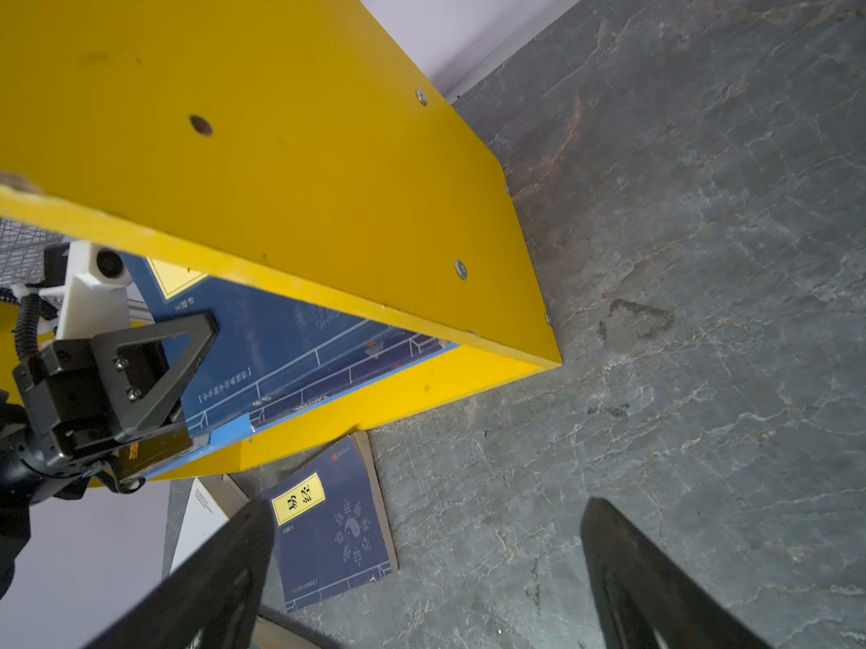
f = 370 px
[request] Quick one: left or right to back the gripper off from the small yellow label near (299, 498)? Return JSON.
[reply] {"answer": "right"}
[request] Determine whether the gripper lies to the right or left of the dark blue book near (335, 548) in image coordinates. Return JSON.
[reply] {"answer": "right"}
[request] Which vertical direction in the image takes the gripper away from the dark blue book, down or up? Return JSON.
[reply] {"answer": "up"}
